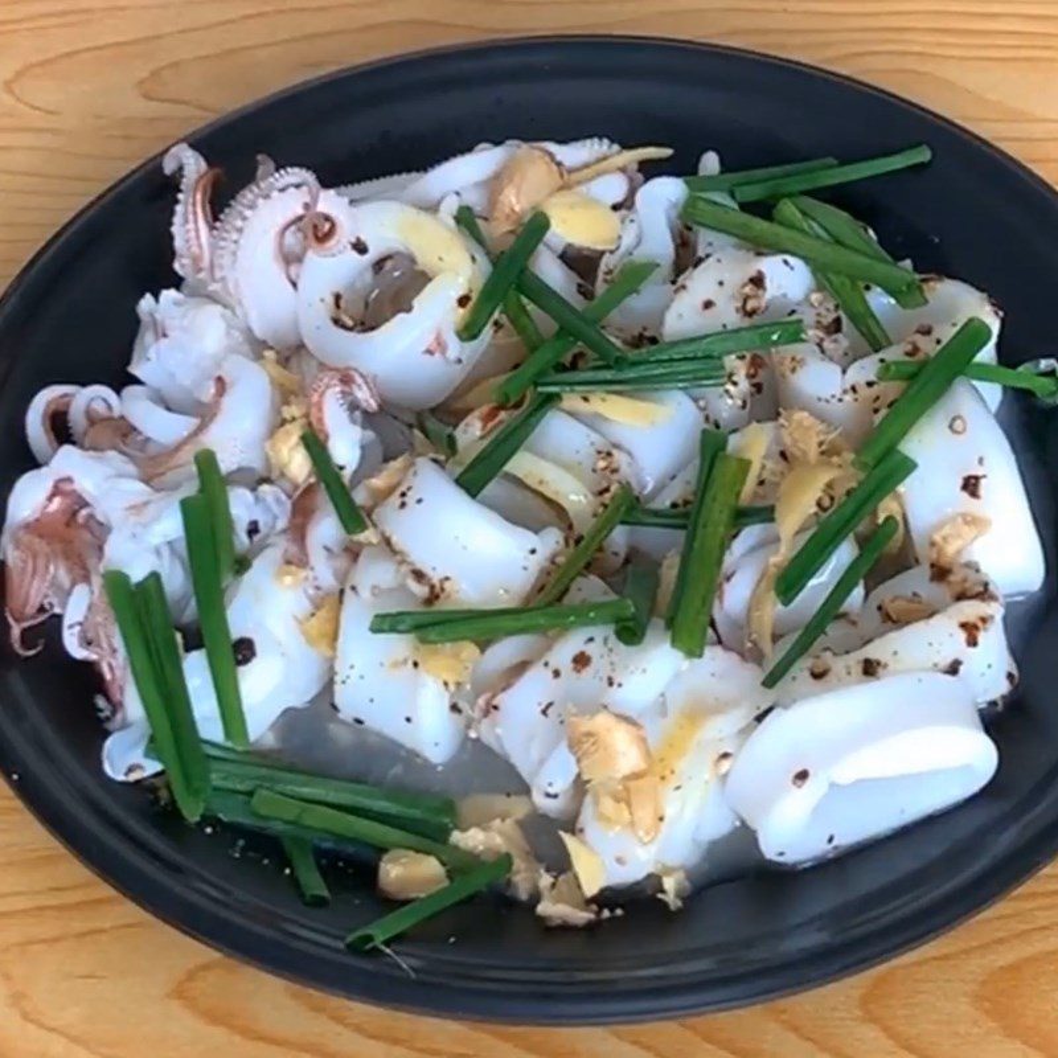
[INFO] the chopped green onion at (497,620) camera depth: 56 centimetres.
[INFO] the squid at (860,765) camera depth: 54 centimetres.
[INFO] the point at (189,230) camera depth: 64 centimetres.
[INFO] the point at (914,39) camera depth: 72 centimetres.
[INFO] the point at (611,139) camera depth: 68 centimetres.
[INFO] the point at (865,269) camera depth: 62 centimetres.
